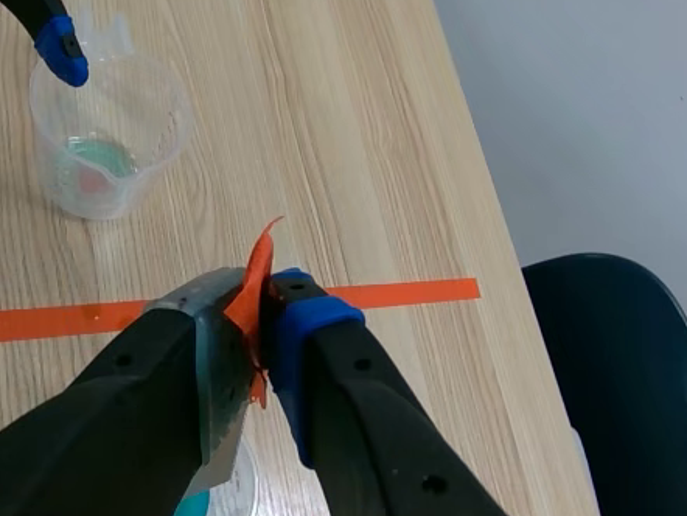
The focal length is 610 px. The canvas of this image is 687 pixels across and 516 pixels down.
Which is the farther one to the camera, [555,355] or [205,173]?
[555,355]

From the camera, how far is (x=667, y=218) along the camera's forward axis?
113.5 centimetres

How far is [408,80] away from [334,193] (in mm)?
176

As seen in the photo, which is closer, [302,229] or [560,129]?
[302,229]

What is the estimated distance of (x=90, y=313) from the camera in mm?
392

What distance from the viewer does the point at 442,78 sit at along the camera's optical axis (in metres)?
0.657

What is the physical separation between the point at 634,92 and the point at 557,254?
42.3 cm

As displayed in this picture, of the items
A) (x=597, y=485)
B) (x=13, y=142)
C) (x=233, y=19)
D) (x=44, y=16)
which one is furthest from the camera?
(x=597, y=485)

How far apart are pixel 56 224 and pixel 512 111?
2.826ft

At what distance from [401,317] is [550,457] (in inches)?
7.45

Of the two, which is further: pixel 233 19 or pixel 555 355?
pixel 555 355

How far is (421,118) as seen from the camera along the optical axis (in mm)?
619

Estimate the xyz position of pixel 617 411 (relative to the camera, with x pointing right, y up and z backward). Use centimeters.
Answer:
(25.8, -14.4, -57.3)

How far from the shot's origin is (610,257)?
60.3 centimetres

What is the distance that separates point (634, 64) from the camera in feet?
3.066

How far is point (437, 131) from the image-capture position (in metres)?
0.623

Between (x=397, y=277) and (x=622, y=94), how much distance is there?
658 mm

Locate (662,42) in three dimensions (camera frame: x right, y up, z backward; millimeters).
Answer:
(459, 310, -896)

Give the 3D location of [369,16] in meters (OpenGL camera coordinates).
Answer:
(0.026, 0.249, -0.635)

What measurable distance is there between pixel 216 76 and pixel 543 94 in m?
0.687

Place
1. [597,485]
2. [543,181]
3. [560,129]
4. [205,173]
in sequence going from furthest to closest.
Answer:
1. [543,181]
2. [560,129]
3. [597,485]
4. [205,173]

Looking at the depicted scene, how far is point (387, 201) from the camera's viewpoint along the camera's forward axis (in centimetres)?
55.7

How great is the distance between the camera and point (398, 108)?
60.8cm
